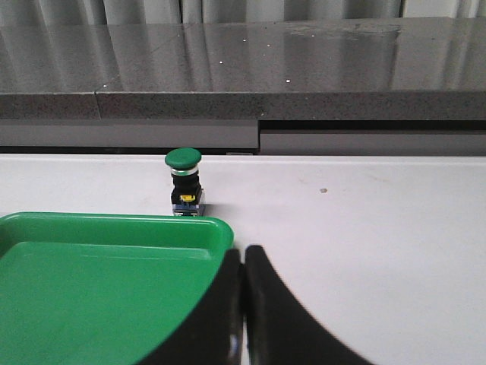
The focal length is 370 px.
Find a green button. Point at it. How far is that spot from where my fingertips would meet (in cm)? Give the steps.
Where the fingertips would meet: at (250, 276), depth: about 11.7 cm
Green button: at (181, 159), depth: about 38.6 cm
Forward = object depth - fingertip depth = 38.6 - 11.7 = 26.9 cm
Right of the fingertips: about -6.4 cm
Down from the fingertips: about -4.7 cm
Total distance = sqrt(forward^2 + right^2 + down^2) = sqrt(26.9^2 + (-6.4)^2 + (-4.7)^2) = 28.0 cm
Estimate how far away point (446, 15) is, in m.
1.005
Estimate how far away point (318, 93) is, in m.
0.487
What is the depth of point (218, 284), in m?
0.090
